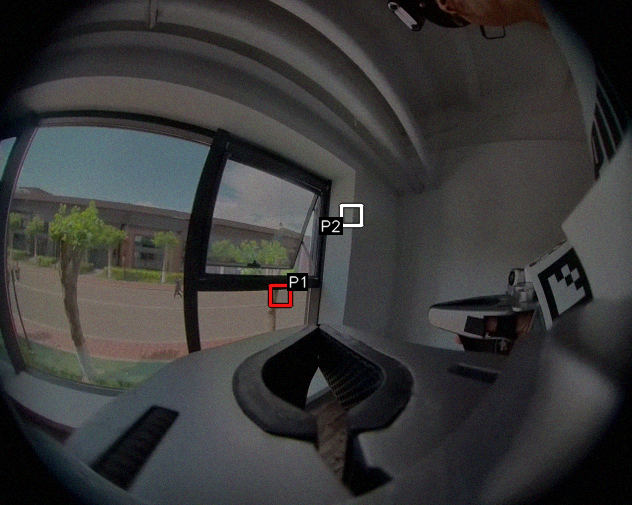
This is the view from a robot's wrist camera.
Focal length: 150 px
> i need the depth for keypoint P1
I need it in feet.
About 3.7 feet from the camera.
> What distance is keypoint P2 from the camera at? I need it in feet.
3.5 feet, roughly.
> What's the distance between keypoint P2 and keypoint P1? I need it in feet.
Somewhere around 2.7 feet.
